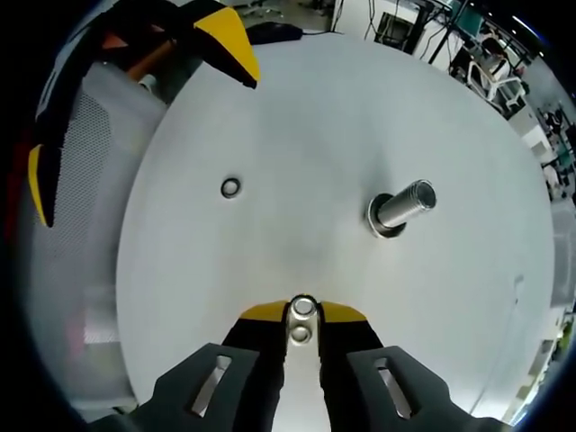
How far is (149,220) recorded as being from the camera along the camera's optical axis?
153 millimetres

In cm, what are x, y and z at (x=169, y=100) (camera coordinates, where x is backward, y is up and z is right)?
(-20.0, 18.1, -18.9)

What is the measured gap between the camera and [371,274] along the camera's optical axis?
143 mm

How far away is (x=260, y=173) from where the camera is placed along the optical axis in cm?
16.2

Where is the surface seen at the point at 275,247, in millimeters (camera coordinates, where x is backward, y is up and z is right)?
(-148, -21, -15)

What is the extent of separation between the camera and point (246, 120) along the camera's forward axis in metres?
0.18

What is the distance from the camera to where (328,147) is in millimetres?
168

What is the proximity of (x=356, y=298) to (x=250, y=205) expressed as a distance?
0.377 feet

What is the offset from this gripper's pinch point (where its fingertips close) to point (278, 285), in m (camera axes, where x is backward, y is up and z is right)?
(-0.015, 0.011, -0.016)

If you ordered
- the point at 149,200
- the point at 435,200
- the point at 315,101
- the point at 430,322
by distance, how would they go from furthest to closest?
1. the point at 315,101
2. the point at 149,200
3. the point at 430,322
4. the point at 435,200

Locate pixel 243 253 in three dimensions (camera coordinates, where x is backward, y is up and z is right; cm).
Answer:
(-14.6, -2.6, -4.0)

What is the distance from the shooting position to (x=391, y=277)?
5.59 inches

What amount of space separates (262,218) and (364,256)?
3.50 inches

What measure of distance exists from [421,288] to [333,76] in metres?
0.27

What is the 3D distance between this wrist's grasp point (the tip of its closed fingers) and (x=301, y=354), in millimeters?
47

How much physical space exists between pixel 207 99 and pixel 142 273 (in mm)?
214

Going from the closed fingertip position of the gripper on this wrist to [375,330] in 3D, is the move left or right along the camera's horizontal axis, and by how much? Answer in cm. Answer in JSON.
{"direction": "right", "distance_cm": 6.4}

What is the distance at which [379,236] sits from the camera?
136 millimetres

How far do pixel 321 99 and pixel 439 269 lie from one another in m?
0.22

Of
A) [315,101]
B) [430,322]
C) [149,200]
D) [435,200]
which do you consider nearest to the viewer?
[435,200]

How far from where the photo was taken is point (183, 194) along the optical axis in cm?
15.8

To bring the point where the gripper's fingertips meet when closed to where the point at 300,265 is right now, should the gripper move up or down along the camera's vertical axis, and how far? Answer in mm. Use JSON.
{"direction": "up", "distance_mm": 27}

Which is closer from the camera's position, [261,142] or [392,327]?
[392,327]

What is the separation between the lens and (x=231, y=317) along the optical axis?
0.14m

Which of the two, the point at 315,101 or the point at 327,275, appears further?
the point at 315,101

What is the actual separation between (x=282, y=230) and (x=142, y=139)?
221 mm
